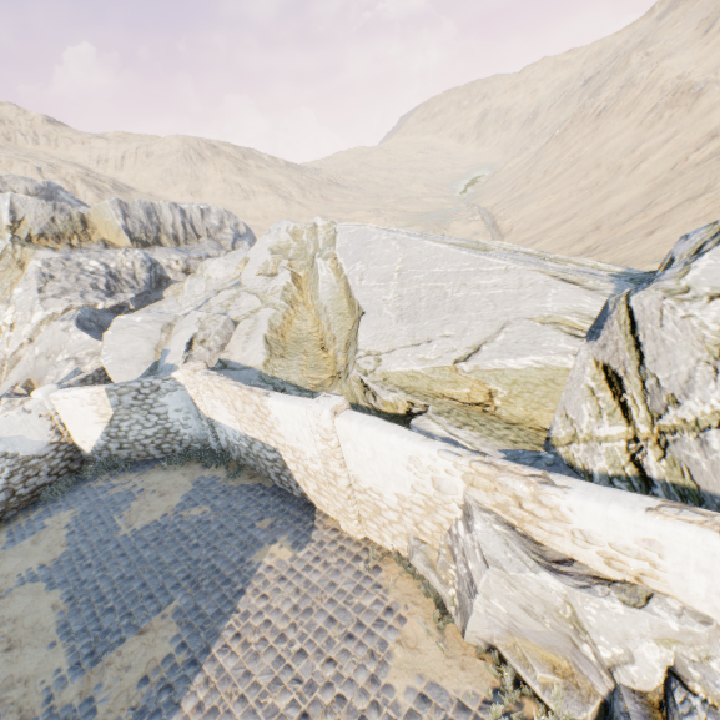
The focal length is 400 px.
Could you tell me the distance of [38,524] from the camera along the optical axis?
38.7ft

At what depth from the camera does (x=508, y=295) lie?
31.6 feet

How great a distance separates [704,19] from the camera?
64.7 meters

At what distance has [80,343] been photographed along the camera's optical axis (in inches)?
706

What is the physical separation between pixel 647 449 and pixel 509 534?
233 cm

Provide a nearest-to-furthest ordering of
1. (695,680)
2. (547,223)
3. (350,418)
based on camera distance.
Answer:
(695,680) → (350,418) → (547,223)

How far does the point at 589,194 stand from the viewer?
45439 millimetres

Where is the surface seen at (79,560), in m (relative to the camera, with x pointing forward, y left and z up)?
(9.94, 7.17, -5.12)

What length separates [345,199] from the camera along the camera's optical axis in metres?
74.9

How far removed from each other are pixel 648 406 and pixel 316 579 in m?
6.62

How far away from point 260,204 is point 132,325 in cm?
5652

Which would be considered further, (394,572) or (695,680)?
(394,572)

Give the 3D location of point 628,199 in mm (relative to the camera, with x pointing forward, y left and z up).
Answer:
(39038, -25594, 15392)

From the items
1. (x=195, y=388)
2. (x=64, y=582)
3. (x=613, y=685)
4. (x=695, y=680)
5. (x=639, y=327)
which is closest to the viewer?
(x=695, y=680)

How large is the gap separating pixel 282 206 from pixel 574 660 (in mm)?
69957

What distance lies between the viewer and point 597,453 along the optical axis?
6.29 meters

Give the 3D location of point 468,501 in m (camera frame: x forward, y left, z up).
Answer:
(5.87, -1.58, -2.06)

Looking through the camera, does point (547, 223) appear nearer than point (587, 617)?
No

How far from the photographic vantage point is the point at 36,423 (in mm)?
13138

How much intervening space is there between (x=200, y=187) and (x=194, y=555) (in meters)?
74.0

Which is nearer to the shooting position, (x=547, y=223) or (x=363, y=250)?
(x=363, y=250)

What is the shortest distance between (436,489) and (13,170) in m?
82.0

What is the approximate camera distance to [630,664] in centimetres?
452
